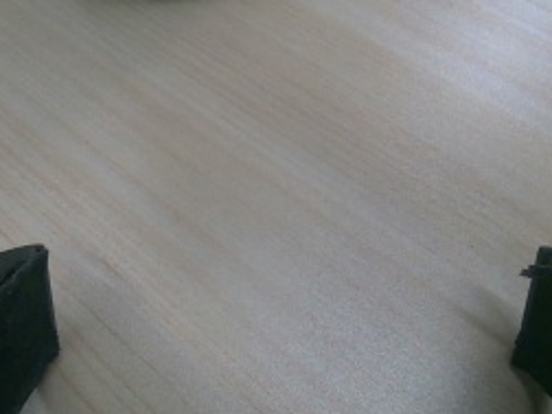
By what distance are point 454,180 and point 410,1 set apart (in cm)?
6.4

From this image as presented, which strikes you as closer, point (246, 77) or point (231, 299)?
point (231, 299)

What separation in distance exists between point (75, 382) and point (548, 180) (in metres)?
0.118

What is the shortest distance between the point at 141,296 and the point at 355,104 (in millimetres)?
74

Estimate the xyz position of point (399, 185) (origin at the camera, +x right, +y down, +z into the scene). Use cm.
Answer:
(3.0, -0.5, 11.8)

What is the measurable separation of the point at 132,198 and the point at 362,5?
0.299 ft

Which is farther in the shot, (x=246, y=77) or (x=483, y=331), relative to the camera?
(x=246, y=77)

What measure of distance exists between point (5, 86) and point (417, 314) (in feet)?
0.392

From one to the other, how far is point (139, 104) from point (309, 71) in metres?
0.047

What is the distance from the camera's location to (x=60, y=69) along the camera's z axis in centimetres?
12.9

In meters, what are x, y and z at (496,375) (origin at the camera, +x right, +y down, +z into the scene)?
(0.044, 0.034, 0.098)

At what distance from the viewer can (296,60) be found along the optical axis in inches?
5.34

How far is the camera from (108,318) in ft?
0.320

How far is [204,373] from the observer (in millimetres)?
94

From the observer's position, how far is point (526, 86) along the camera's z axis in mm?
136

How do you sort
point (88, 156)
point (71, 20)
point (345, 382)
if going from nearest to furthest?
1. point (345, 382)
2. point (88, 156)
3. point (71, 20)

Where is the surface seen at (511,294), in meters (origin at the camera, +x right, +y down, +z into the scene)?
(0.051, 0.019, 0.107)

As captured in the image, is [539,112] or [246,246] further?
[539,112]

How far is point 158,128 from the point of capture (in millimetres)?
122

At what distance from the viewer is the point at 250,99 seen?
0.420ft

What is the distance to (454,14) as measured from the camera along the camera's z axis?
0.148 meters

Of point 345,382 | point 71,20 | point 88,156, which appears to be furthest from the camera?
point 71,20

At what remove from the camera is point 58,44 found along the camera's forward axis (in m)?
0.134
